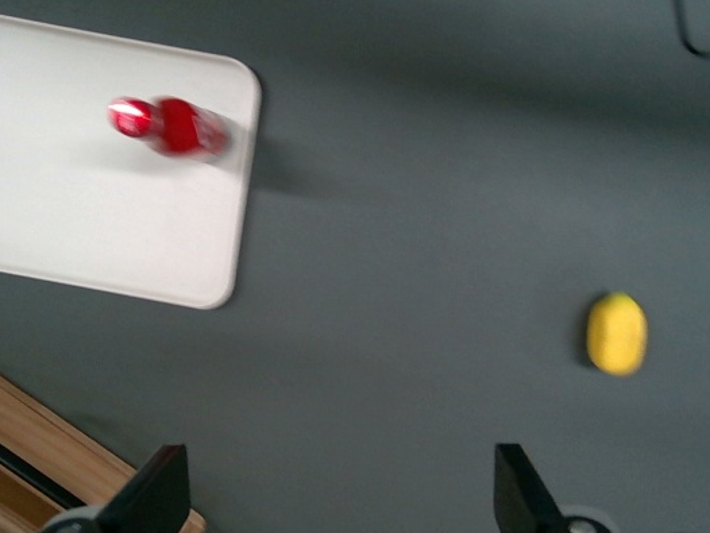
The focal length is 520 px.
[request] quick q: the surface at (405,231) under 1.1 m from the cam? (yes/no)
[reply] yes
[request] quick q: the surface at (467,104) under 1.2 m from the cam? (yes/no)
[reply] yes
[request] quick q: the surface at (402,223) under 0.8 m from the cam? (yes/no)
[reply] yes
